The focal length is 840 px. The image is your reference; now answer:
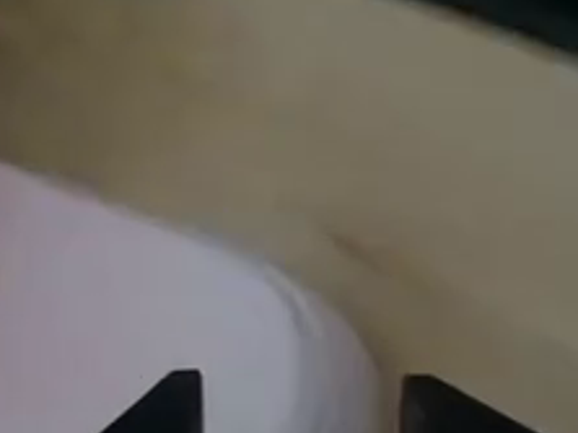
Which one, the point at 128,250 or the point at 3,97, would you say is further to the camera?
the point at 3,97

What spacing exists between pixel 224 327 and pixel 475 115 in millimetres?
72

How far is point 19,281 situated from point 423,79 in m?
0.11

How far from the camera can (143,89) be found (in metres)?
0.24

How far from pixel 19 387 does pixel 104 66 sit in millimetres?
103

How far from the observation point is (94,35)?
0.26 m

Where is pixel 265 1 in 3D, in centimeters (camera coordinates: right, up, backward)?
(-0.7, 5.7, -22.9)

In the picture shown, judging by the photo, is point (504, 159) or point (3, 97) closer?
point (504, 159)

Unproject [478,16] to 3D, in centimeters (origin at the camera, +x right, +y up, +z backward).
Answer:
(4.2, 4.5, -19.5)

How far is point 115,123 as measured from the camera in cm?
24.4

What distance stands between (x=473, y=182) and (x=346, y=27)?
2.21 inches

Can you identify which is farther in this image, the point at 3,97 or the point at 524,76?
the point at 3,97

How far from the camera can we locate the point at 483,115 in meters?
0.19

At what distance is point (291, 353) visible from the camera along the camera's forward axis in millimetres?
166

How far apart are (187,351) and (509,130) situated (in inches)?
3.29

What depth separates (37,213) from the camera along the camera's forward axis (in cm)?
20.8

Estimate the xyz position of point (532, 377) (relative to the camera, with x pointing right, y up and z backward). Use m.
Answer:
(0.047, -0.031, -0.164)

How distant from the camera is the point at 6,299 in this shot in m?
0.21

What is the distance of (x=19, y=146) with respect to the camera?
0.26m

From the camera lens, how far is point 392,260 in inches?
7.34

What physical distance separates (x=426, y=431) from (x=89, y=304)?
122 mm
